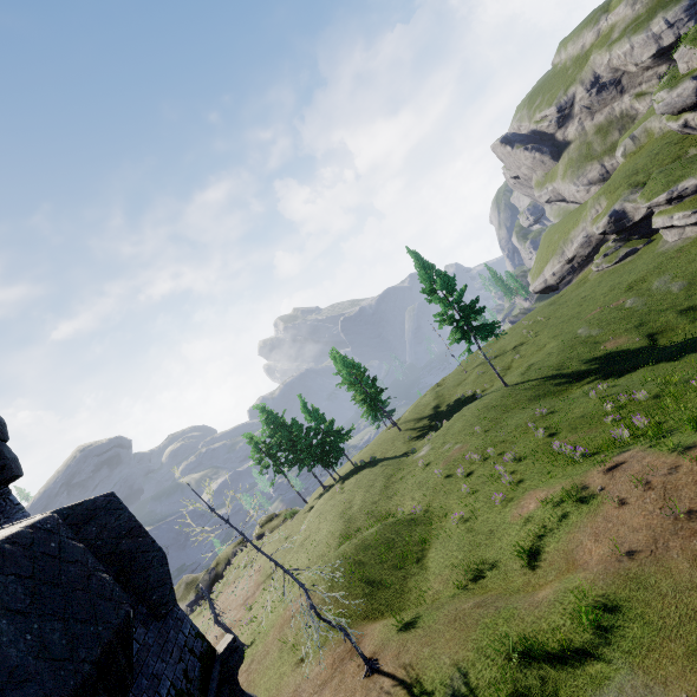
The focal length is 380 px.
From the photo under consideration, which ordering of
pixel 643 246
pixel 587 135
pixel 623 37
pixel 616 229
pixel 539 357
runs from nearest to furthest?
1. pixel 539 357
2. pixel 643 246
3. pixel 616 229
4. pixel 623 37
5. pixel 587 135

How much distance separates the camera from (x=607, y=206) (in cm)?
4690

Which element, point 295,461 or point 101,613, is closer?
point 101,613

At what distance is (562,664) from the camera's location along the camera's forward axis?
9091 millimetres

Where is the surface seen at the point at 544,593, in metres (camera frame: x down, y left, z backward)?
(7.48, -5.98, -11.40)

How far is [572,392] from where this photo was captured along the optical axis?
2713cm

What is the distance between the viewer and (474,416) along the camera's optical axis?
103 feet

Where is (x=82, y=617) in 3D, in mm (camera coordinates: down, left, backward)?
(2278, 2248, -3276)

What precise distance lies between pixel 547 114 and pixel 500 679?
8148 centimetres

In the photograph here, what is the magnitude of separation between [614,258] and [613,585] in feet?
150

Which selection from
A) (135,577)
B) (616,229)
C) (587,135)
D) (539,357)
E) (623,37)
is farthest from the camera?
(587,135)

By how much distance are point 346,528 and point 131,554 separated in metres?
25.1

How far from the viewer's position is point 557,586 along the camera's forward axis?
11.4 m

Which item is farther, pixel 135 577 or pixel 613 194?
pixel 613 194

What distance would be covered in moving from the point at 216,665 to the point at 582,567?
11.0 metres

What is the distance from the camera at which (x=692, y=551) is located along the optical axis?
952 centimetres

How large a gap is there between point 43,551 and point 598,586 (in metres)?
12.7

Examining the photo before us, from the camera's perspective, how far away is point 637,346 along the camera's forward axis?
27794 mm

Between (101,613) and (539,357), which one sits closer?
(101,613)

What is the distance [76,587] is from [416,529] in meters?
20.4

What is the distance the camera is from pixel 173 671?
194 inches

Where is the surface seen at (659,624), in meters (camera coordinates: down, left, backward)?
(6.37, -7.20, -8.56)

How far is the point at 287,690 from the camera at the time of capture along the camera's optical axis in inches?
572
